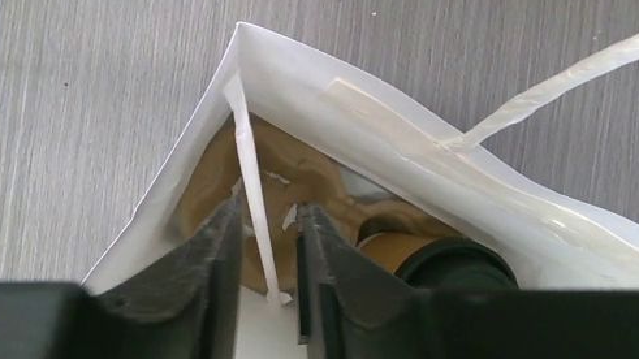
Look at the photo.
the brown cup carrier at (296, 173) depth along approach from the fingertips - 139 mm.
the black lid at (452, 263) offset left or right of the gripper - Right 97 mm.
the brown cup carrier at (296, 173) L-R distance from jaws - Right 14 mm.
